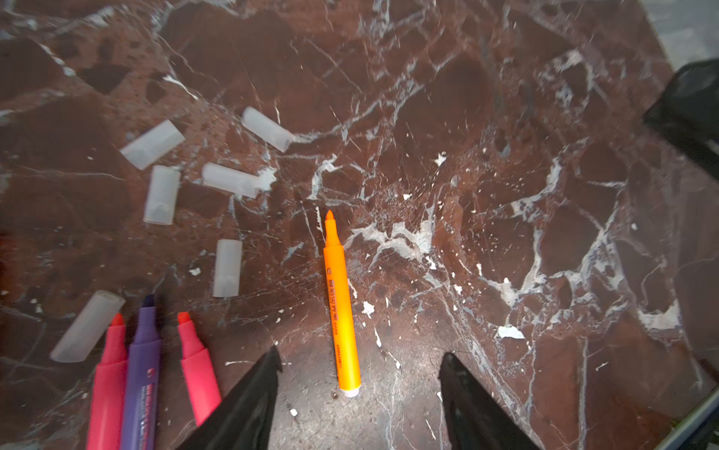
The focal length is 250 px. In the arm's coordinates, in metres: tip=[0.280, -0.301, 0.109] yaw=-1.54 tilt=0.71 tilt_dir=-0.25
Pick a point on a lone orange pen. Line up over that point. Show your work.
Lone orange pen: at (340, 304)
Spot straight below the gripper: (323, 326)
Gap right in the image ~ 0.009 m
Gap up in the image ~ 0.015 m
Image right, in the arm's axes = (cos(yaw), sin(yaw)) = (cos(-1.54), sin(-1.54)) = (0.031, -1.000)
Image up, in the arm's axes = (-sin(yaw), cos(yaw)) = (1.000, 0.031)
Move = gap right * image right + gap up * image up = 0.009 * (0.031, -1.000) + 0.015 * (1.000, 0.031) = (0.015, -0.009) m
Target = tip + move = (0.280, -0.301) + (0.015, -0.009) = (0.295, -0.310) m
Distance to move = sqrt(0.015**2 + (-0.009)**2) = 0.017 m
Already lined up (within 0.02 m)? 0.017 < 0.02, so yes
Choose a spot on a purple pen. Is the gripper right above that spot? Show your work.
Purple pen: at (141, 370)
Spot straight below the gripper: (323, 326)
Gap right in the image ~ -0.110 m
Gap up in the image ~ -0.018 m
Image right, in the arm's axes = (cos(yaw), sin(yaw)) = (cos(-1.54), sin(-1.54)) = (0.031, -1.000)
Image up, in the arm's axes = (-sin(yaw), cos(yaw)) = (1.000, 0.031)
Move = gap right * image right + gap up * image up = -0.110 * (0.031, -1.000) + (-0.018) * (1.000, 0.031) = (-0.021, 0.109) m
Target = tip + move = (0.280, -0.301) + (-0.021, 0.109) = (0.259, -0.192) m
Distance to move = sqrt((-0.021)**2 + 0.109**2) = 0.111 m
Lined up (within 0.02 m)? 0.111 >= 0.02, so no
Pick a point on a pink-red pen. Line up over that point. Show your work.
Pink-red pen: at (111, 374)
Spot straight below the gripper: (323, 326)
Gap right in the image ~ -0.125 m
Gap up in the image ~ -0.019 m
Image right, in the arm's axes = (cos(yaw), sin(yaw)) = (cos(-1.54), sin(-1.54)) = (0.031, -1.000)
Image up, in the arm's axes = (-sin(yaw), cos(yaw)) = (1.000, 0.031)
Move = gap right * image right + gap up * image up = -0.125 * (0.031, -1.000) + (-0.019) * (1.000, 0.031) = (-0.023, 0.124) m
Target = tip + move = (0.280, -0.301) + (-0.023, 0.124) = (0.257, -0.177) m
Distance to move = sqrt((-0.023)**2 + 0.124**2) = 0.126 m
Already lined up (within 0.02 m)? 0.126 >= 0.02, so no
